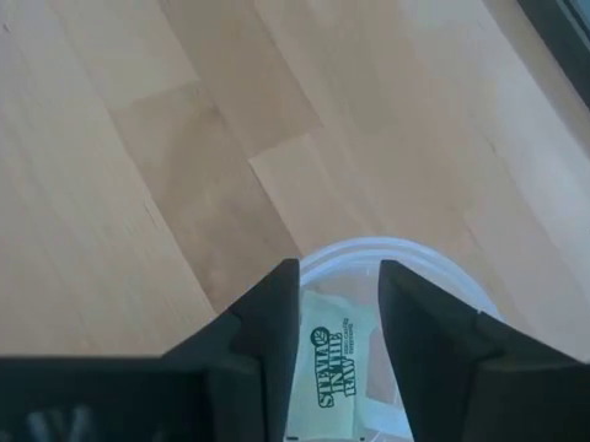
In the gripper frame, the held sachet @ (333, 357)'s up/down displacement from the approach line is 2.5 inches down.
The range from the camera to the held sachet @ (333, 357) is 7.0 inches.
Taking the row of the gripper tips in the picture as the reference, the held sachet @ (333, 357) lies below it.
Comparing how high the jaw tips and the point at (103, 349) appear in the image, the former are higher.
